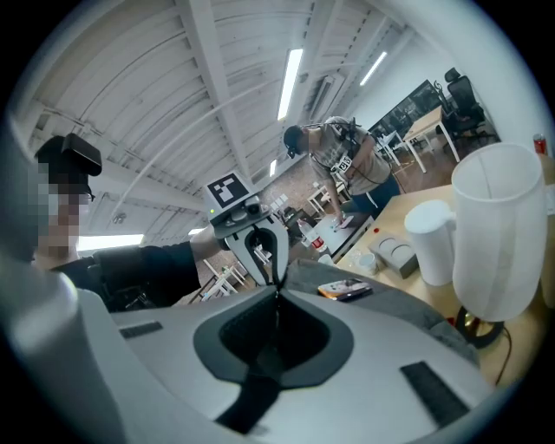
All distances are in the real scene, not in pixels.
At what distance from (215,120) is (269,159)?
9.012 feet

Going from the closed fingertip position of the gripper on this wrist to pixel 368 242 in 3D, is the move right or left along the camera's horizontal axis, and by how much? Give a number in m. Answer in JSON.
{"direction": "right", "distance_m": 0.538}

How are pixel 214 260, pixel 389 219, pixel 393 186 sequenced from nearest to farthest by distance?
pixel 389 219 → pixel 393 186 → pixel 214 260

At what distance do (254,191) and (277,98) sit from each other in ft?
10.422

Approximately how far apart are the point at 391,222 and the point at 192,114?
2490 mm

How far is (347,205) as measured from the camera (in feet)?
4.269

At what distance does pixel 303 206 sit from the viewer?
15.475 feet

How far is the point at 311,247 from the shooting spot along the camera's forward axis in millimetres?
1250

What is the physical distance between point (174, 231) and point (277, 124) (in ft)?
14.415

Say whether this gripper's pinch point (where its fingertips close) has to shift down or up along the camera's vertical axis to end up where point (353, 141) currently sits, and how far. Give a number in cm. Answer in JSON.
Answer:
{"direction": "up", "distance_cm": 56.1}

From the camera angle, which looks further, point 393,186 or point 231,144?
point 231,144

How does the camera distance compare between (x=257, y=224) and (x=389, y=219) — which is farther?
(x=389, y=219)

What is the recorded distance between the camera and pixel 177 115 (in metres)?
1.191

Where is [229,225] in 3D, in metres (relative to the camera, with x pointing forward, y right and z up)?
(0.200, -0.076, -0.007)

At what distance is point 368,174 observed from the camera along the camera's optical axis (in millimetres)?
814

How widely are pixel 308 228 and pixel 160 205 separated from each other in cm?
302.7

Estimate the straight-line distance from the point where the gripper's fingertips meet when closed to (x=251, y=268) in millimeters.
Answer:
73

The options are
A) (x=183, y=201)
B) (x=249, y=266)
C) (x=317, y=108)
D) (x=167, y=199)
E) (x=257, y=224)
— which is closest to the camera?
(x=249, y=266)

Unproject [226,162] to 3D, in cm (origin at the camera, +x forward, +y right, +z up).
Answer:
(308.0, -128.9, 147.6)

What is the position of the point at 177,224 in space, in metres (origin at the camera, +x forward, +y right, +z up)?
(3.413, -3.016, -0.117)

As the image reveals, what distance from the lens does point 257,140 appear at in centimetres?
316.6

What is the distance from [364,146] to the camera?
69.3 cm

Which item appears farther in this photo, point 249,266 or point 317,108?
point 317,108

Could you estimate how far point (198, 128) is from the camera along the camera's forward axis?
164.2cm

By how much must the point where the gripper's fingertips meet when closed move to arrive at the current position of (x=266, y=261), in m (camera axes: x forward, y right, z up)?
(4.326, -0.360, -1.377)

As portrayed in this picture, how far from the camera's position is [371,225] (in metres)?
0.765

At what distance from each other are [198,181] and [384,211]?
3.438 meters
